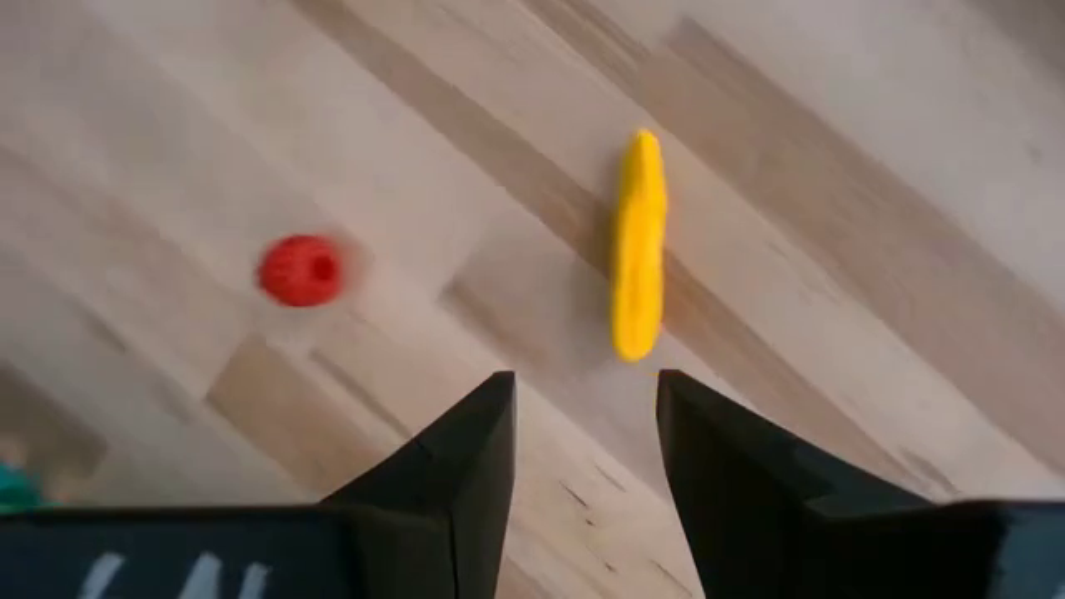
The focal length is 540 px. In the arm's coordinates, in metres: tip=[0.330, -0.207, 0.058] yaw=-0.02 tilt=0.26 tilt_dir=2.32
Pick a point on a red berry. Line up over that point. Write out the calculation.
Red berry: pixel (302, 267)
Where the gripper would land: (609, 334)
Gap right in the image ~ -0.092 m
Gap up in the image ~ 0.018 m
Image right, in the arm's axes = (cos(yaw), sin(yaw)) = (cos(-0.02), sin(-0.02)) = (1.000, -0.020)
Image up, in the arm's axes = (-sin(yaw), cos(yaw)) = (0.020, 1.000)
Move = gap right * image right + gap up * image up = -0.092 * (1.000, -0.020) + 0.018 * (0.020, 1.000) = (-0.092, 0.020) m
Target = tip + move = (0.330, -0.207) + (-0.092, 0.020) = (0.238, -0.187) m
Distance to move = sqrt((-0.092)**2 + 0.020**2) = 0.094 m
Lined up already (within 0.02 m)? 0.094 >= 0.02, so no
